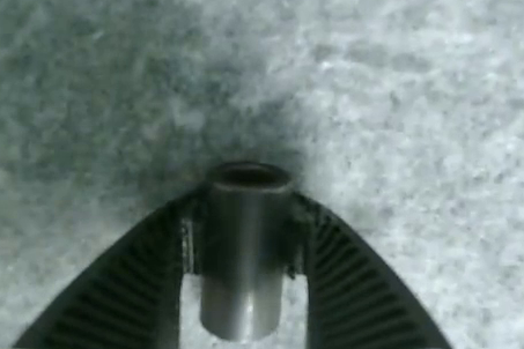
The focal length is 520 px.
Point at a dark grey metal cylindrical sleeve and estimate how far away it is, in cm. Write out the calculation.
Location: (249, 194)
Edges: (237, 339), (251, 163)
Apparent size = sqrt((251 - 237)**2 + (339 - 163)**2) = 177 px
True size ~ 3.5 cm
Depth = focal length * true size / apparent size = 520 * 3.5 / 177 = 10.3 cm
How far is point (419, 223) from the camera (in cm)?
12.1
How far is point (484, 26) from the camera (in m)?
0.118
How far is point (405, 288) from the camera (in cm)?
8.9
